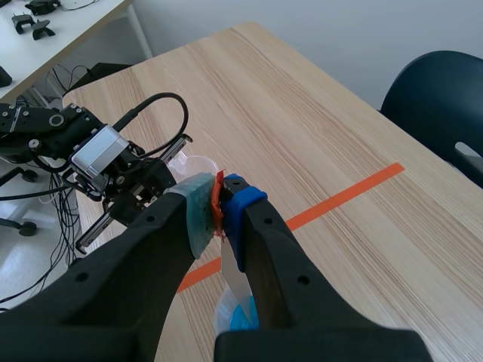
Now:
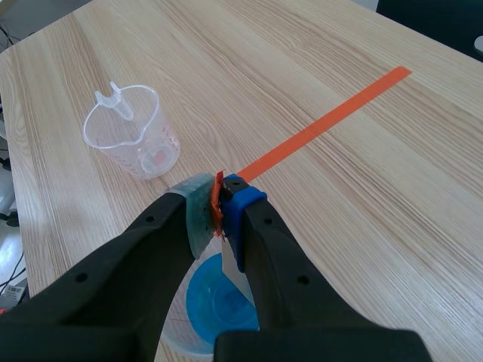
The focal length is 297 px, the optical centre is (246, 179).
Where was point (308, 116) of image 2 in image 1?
[324, 192]
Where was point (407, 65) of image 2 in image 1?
[401, 163]
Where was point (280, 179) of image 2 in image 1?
[300, 241]
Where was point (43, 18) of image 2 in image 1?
[89, 53]
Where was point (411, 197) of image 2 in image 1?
[397, 268]
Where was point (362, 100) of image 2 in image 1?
[366, 186]
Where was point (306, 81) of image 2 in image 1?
[325, 163]
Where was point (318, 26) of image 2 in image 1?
[336, 118]
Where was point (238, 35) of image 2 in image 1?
[272, 114]
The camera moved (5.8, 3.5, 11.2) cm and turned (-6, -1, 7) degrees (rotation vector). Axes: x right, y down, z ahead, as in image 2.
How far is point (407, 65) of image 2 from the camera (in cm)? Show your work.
In image 1: (401, 163)
Lens distortion: small
With the camera's turn undone = (401, 163) rotated by (6, 1, -7) degrees = (405, 112)
Parallax in y = 112 - 65 = 47 px
Pixels from centre = 112 - 179 = -67 px
Depth = (focal length * move down - pixels from centre * move ahead) / parallax = (297 * 3.5 - (-67) * 11.2) / 47 = (1039.5 - (-750.4)) / 47 = 1789.9 / 47 = 38.1 cm
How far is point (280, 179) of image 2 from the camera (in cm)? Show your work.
In image 1: (300, 241)
Lens distortion: small
With the camera's turn undone = (300, 241) rotated by (6, 1, -7) degrees = (310, 202)
Parallax in x = 310 - 280 = 30 px
Pixels from centre = 310 - 246 = 64 px
Depth = (focal length * move right - pixels from centre * move ahead) / parallax = (297 * 5.8 - 64 * 11.2) / 30 = (1722.6 - 716.8) / 30 = 1005.8 / 30 = 33.5 cm
